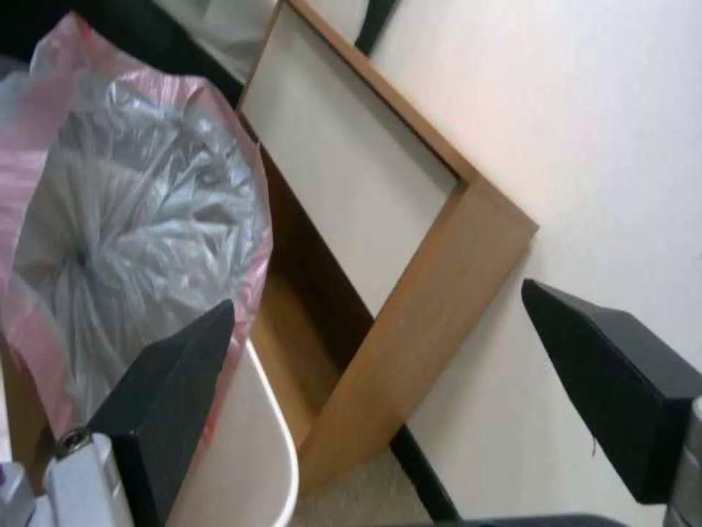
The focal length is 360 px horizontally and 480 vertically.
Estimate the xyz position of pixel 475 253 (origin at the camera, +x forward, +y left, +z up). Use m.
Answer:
(0.461, -0.163, 0.012)

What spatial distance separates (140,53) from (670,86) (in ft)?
2.522

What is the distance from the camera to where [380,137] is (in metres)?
0.409

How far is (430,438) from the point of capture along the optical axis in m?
0.718

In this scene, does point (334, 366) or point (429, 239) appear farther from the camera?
point (334, 366)

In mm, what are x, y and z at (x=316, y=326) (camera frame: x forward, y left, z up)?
(737, 71, -94)

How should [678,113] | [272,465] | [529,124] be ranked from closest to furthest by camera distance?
[272,465]
[678,113]
[529,124]

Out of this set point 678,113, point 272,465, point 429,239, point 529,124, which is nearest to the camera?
point 272,465

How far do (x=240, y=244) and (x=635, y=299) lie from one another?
559mm

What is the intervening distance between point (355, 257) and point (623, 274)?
1.363ft

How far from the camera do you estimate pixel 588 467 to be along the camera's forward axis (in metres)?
0.547

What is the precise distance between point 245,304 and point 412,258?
7.30 inches

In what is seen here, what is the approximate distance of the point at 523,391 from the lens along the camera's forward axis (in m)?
0.609

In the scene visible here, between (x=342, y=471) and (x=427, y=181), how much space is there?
44.6 cm

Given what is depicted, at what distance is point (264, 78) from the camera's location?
549 millimetres

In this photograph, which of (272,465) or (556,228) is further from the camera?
(556,228)

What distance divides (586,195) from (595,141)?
0.064 meters

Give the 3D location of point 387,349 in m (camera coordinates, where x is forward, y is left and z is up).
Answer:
(0.449, -0.047, -0.080)

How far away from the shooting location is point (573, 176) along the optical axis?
0.571 m

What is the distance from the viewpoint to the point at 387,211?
15.87 inches

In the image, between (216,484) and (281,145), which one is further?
(281,145)

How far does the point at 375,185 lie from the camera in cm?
41.3

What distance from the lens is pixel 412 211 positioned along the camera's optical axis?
0.383m
